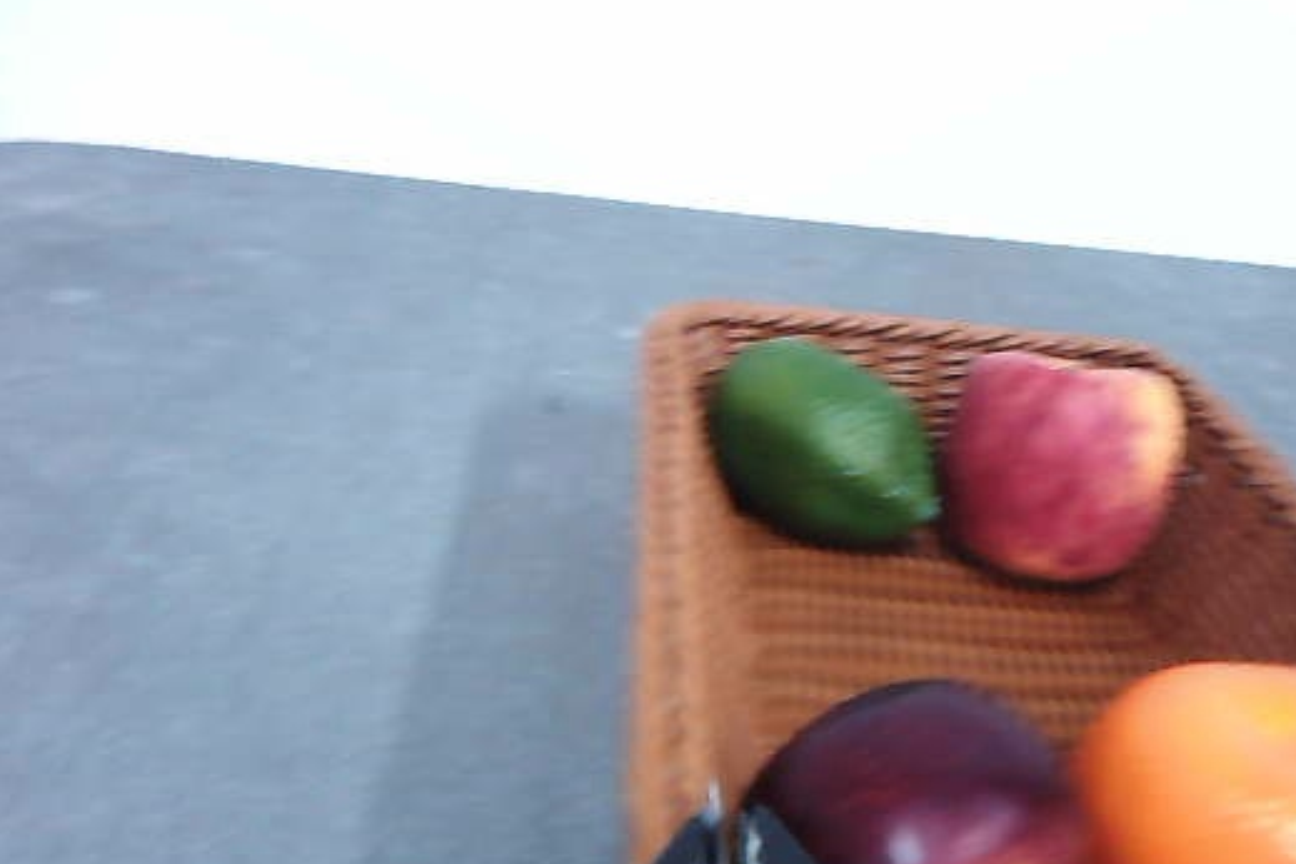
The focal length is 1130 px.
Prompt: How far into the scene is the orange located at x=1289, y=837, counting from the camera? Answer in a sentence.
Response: The orange located at x=1289, y=837 has a depth from the camera of 209 millimetres.

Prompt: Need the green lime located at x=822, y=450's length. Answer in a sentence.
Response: The length of the green lime located at x=822, y=450 is about 81 millimetres.

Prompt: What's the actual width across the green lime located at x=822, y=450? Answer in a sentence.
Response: A gripper closing on the green lime located at x=822, y=450 needs an opening of about 56 millimetres.

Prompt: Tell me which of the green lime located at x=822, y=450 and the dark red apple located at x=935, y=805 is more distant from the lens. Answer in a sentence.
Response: In this photo, of the green lime located at x=822, y=450 and the dark red apple located at x=935, y=805, the more distant one is the green lime.

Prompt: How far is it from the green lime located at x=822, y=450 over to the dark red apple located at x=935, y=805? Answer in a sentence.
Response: The green lime located at x=822, y=450 and the dark red apple located at x=935, y=805 sit about 167 millimetres from each other.

